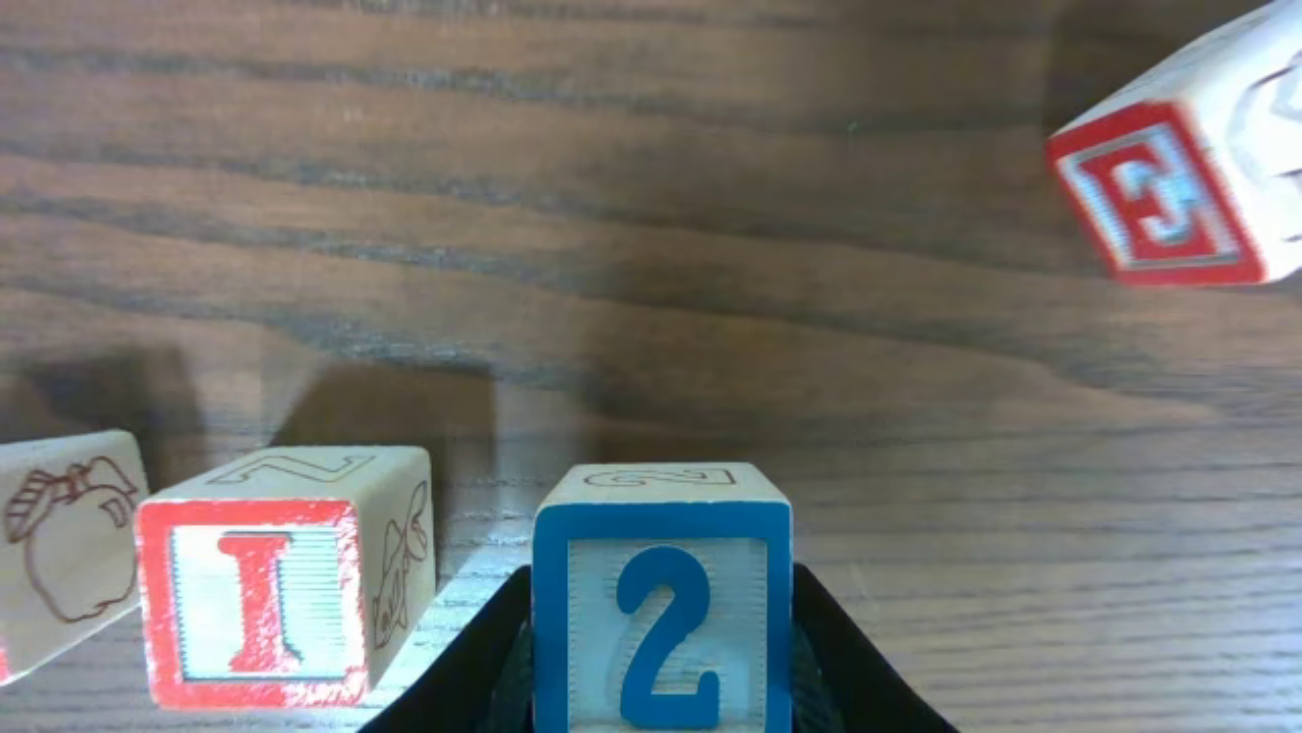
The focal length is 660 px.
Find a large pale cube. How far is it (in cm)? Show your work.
Location: (74, 489)
Edge pixels: (74, 436), (74, 644)
Apparent size = 644 − 436 = 208 px
Physical size ≈ 3.2 cm
Distance = focal length × physical size ÷ apparent size = 660 × 3.2 ÷ 208 = 10.2 cm
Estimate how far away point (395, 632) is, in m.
0.10
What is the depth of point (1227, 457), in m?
0.12
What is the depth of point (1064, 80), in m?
0.11
